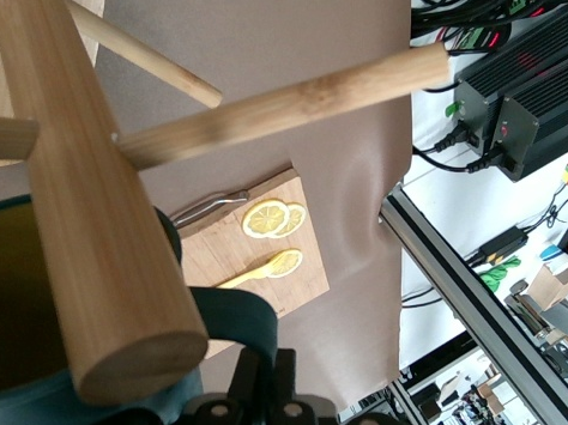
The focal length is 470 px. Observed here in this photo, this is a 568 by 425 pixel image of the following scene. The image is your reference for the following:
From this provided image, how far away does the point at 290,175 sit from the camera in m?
0.526

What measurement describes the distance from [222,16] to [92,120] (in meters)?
0.278

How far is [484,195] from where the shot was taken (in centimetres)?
89.2

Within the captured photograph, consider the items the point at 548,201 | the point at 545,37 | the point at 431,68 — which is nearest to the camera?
the point at 431,68

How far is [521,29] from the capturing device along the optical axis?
0.559 meters

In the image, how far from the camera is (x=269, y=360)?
140mm

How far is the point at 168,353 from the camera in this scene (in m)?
0.085

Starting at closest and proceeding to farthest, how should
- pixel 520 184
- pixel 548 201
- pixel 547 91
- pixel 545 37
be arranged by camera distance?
1. pixel 547 91
2. pixel 545 37
3. pixel 520 184
4. pixel 548 201

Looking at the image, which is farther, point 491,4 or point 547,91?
point 547,91

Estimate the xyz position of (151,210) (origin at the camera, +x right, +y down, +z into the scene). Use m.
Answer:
(-0.029, -0.001, 0.104)

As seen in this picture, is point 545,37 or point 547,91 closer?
point 547,91

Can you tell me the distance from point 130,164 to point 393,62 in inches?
2.55

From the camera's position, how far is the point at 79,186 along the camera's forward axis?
99 mm

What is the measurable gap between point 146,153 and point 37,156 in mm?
24

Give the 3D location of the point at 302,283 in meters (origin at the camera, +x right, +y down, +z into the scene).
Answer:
(0.029, 0.111, 0.729)

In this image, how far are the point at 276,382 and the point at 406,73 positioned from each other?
9.2 cm

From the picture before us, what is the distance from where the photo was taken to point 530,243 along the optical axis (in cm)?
124.8

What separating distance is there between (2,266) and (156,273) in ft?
0.357

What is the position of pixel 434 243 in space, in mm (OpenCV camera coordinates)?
(202, 42, 619)

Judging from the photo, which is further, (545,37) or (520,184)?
(520,184)

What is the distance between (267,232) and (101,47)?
293mm

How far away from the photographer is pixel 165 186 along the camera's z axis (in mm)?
464

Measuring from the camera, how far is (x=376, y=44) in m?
0.456
